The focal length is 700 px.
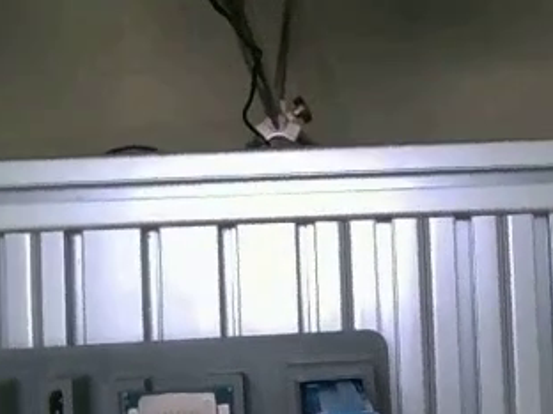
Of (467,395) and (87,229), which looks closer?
(467,395)

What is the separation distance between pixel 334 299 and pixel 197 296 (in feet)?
0.226

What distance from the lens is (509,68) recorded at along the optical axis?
1224 mm

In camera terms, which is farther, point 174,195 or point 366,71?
point 366,71

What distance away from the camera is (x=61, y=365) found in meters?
0.343

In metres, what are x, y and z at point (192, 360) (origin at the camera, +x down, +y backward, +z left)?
(0.075, -0.340, 0.041)

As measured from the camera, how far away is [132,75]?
1.264m

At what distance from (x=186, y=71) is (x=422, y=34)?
41.6cm

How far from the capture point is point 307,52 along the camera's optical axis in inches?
49.33

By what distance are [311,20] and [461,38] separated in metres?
0.265

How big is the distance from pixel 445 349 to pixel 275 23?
1.010m

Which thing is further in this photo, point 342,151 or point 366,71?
point 366,71

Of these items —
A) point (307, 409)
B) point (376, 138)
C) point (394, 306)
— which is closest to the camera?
point (307, 409)

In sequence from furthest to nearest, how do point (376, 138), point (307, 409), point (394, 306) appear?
point (376, 138), point (394, 306), point (307, 409)

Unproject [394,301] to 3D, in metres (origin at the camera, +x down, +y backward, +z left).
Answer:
(0.048, -0.347, -0.059)

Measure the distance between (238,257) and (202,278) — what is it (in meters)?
0.021

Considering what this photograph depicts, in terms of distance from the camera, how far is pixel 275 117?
2.760ft

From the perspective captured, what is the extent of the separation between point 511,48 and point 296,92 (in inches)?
15.10

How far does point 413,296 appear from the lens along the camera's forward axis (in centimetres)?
34.5

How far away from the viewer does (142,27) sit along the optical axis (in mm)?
1278

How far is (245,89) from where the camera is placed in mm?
1247

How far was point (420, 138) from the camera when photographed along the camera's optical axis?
1.214 meters

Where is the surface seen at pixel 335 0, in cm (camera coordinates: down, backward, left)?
(-36.0, -126.7, -10.6)
